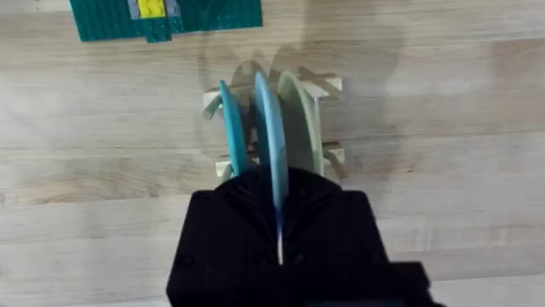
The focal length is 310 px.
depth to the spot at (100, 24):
27.0 cm
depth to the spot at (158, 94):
29.3 cm
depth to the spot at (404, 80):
29.6 cm
